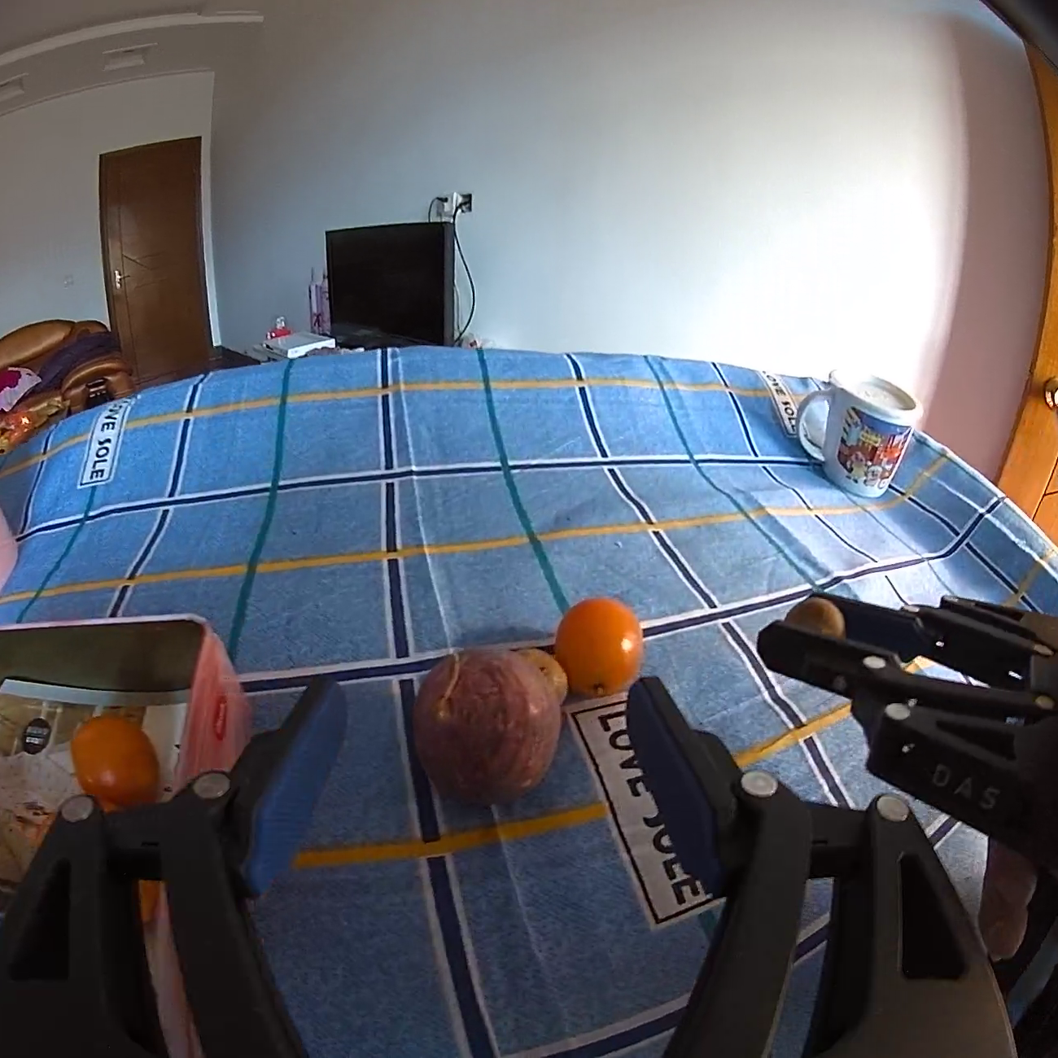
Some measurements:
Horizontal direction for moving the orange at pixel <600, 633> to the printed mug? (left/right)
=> Right
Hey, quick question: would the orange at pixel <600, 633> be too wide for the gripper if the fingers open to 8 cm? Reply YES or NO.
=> NO
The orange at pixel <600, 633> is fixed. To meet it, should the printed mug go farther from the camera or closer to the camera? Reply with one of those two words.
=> Closer
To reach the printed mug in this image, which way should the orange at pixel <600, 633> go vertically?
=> Up
